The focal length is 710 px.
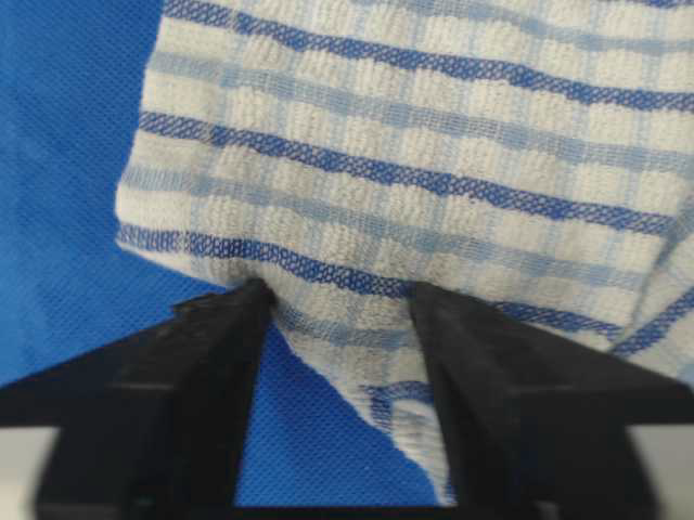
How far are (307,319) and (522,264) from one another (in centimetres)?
5.1

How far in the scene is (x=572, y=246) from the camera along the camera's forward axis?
0.533ft

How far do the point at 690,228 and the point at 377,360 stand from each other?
0.079m

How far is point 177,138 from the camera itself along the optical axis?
0.165 m

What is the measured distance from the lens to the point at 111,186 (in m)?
0.168

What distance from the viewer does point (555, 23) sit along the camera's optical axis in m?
0.164

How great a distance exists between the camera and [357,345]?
0.167m

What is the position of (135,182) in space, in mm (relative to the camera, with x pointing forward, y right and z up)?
(167, -49, 21)

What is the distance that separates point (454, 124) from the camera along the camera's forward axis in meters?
0.162

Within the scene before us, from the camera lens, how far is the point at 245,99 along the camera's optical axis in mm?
162

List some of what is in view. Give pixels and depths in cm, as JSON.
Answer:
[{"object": "towel", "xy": [413, 140], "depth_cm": 16.2}]

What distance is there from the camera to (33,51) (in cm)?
16.7

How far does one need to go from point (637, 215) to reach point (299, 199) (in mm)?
77

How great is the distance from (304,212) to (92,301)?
0.055 m

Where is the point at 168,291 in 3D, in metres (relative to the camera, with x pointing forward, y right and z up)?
(0.172, -0.043, -0.005)
